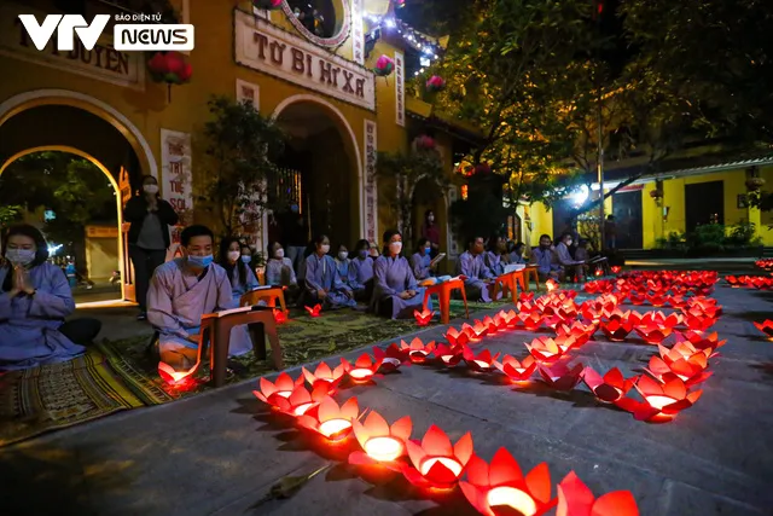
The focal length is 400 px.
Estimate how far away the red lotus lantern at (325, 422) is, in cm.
188.2
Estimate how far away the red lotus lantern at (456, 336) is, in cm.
327.1
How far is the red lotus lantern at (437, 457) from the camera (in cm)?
147.2
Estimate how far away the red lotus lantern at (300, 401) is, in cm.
209.6
